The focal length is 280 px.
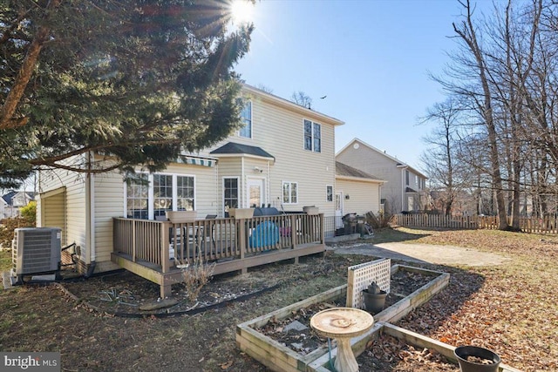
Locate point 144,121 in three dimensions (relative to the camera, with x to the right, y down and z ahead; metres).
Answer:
(-2.37, -1.13, 4.84)

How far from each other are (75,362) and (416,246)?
39.0ft

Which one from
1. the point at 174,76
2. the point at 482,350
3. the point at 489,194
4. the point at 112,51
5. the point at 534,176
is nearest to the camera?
the point at 482,350

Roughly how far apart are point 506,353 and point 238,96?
552 cm

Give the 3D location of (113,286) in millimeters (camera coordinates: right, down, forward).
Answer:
(-3853, 2338, 6418)

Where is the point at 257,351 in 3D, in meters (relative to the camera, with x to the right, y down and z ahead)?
(-0.25, 1.97, 3.27)

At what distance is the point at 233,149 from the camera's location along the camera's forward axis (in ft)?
34.8

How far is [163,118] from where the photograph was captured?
4797mm

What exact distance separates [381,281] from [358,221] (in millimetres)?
9697

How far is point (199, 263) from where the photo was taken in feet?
19.8

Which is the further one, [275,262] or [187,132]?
[275,262]

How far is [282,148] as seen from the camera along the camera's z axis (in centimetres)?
1317

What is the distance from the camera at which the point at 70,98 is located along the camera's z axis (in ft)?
10.6

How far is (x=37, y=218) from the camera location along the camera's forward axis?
1021cm

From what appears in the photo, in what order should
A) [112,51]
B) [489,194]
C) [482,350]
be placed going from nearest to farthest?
1. [482,350]
2. [112,51]
3. [489,194]

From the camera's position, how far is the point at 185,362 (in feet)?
10.8

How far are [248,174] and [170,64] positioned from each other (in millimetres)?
7099

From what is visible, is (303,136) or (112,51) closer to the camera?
(112,51)

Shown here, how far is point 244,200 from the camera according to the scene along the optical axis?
35.3 feet

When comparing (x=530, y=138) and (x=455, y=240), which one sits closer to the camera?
(x=530, y=138)

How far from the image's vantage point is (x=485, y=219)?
1788 centimetres

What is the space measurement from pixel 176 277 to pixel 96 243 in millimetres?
3497

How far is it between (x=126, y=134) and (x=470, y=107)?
13.7 m
